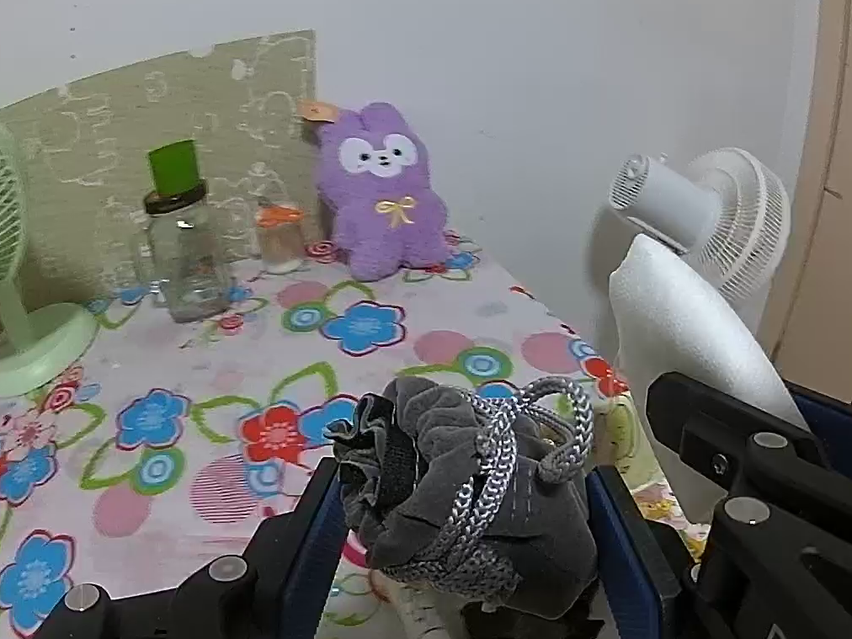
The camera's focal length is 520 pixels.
How wide must the gripper open to fit around the grey drawstring pouch? I need it in cm. A rough figure will do.
5 cm

Give the 3D distance separating the grey drawstring pouch near 460,494 and the white fan near 722,213. I need it in cm. A rough figure will do.
75 cm

whats closer to the camera the white fan near 722,213 or the grey drawstring pouch
the grey drawstring pouch

